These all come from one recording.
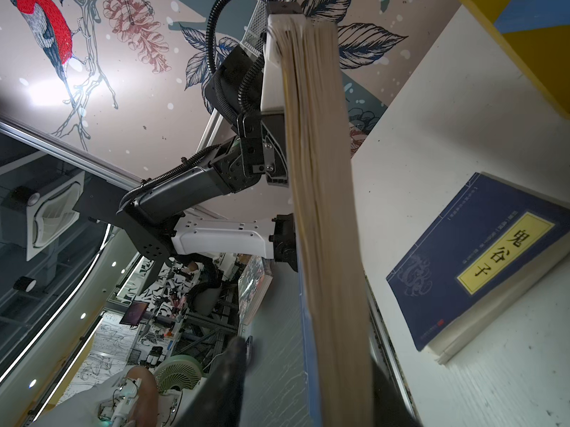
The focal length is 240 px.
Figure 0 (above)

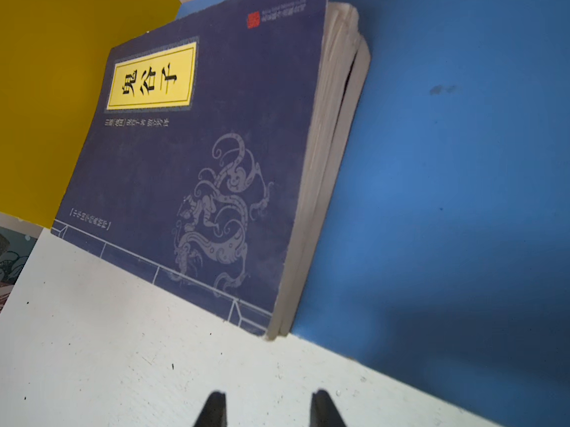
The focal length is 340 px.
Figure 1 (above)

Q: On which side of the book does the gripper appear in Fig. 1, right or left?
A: Right.
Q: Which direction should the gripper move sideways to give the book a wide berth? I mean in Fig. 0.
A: Left.
